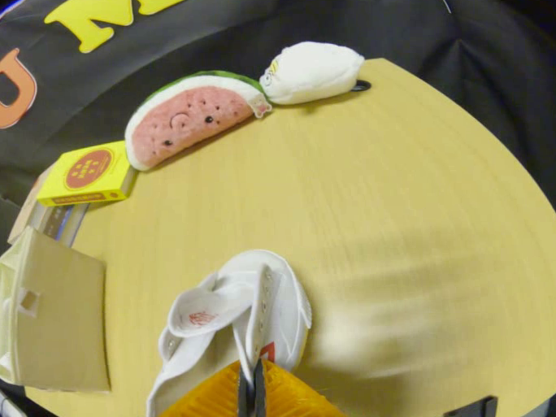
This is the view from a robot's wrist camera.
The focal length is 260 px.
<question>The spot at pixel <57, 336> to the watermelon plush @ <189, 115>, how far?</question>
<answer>46.6cm</answer>
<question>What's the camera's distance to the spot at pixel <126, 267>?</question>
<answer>37.1cm</answer>
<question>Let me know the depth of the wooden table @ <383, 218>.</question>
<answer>28.8cm</answer>
